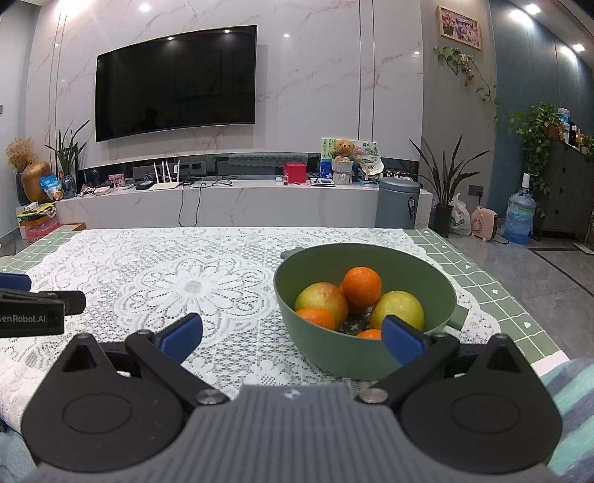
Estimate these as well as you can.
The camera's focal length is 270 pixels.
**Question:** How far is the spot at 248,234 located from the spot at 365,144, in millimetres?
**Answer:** 1485 mm.

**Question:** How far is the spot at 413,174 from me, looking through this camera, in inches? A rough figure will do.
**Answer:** 75 in.

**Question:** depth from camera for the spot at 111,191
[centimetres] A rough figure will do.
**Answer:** 172 cm.

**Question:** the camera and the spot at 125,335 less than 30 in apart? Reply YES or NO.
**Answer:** YES.

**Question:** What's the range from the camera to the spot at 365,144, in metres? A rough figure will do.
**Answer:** 1.80 m.

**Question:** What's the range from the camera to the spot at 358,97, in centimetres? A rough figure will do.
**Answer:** 169 cm.

